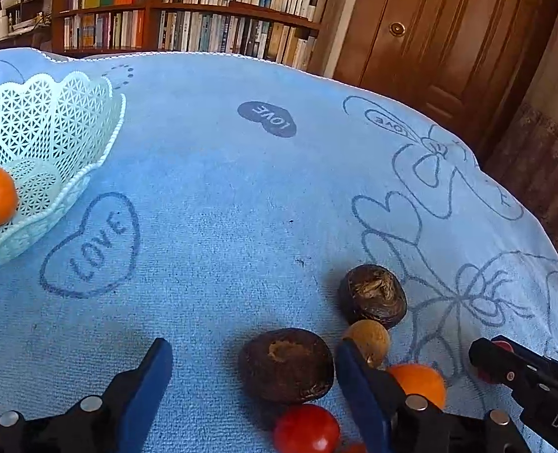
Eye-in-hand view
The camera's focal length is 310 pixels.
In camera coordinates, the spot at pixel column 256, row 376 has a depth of 4 inches.
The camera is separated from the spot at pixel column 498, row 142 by 44 inches.
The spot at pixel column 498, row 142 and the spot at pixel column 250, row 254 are 58 inches apart.
